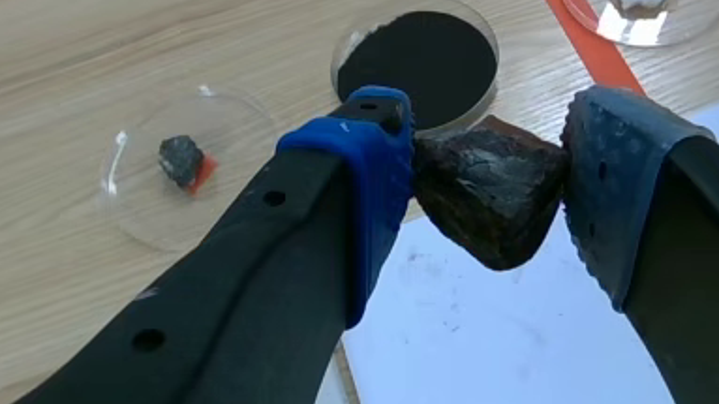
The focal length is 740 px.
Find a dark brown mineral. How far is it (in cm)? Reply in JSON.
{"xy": [489, 179], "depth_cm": 14.0}
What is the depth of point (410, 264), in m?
0.340
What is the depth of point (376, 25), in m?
0.416
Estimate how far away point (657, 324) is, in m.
0.119
